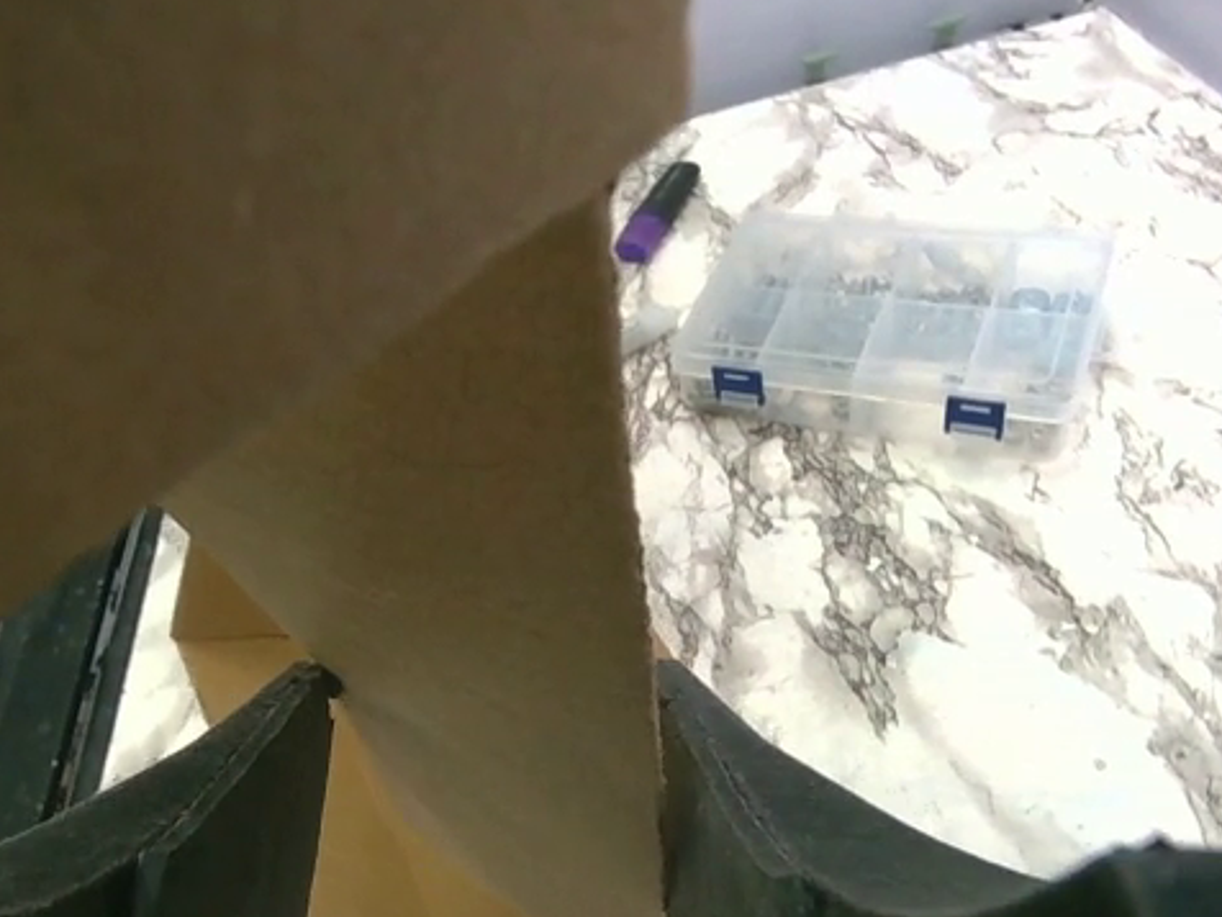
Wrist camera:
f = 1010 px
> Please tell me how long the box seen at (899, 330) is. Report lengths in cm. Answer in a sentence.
Measured end to end, the box seen at (899, 330) is approximately 20.1 cm.
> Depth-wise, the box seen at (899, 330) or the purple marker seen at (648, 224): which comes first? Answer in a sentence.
Between the box seen at (899, 330) and the purple marker seen at (648, 224), the one closer to the camera is the box.
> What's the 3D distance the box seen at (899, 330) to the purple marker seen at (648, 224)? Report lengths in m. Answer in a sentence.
Going straight from the box seen at (899, 330) to the purple marker seen at (648, 224) covers 0.229 m.
